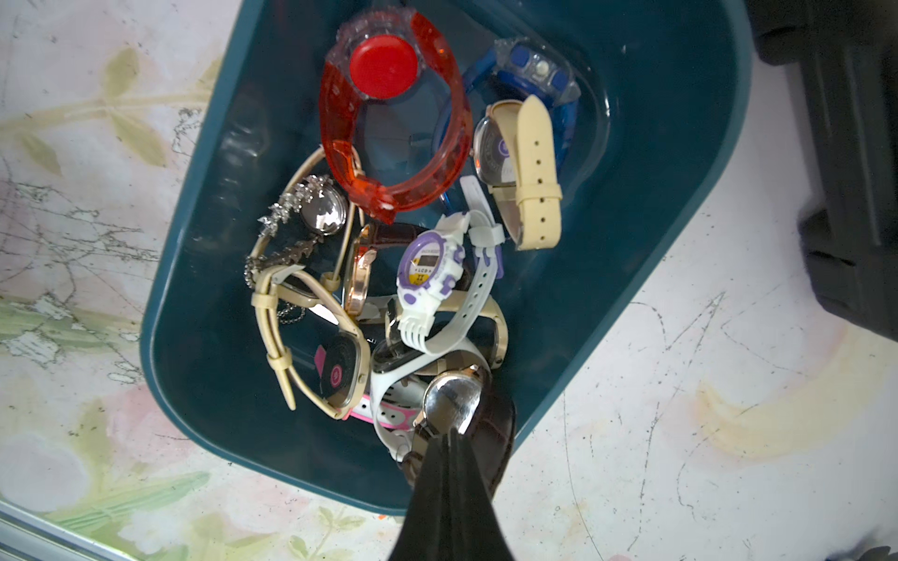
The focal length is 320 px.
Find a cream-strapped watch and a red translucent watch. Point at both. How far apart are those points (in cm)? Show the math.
Cream-strapped watch: pixel (528, 203), depth ≈ 12.0 cm
Red translucent watch: pixel (391, 43), depth ≈ 12.6 cm
Gap in the image plane ≈ 8.1 cm
Depth gap = 12.6 − 12.0 = 0.6 cm
Straight-line distance = √(gap in the image plane² + depth gap²) = √(8.1² + 0.6²) = 8.1 cm
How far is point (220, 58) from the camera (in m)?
0.151
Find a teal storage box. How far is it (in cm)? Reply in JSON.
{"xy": [659, 59], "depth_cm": 12.7}
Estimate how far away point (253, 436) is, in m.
0.152
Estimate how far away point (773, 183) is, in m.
0.188
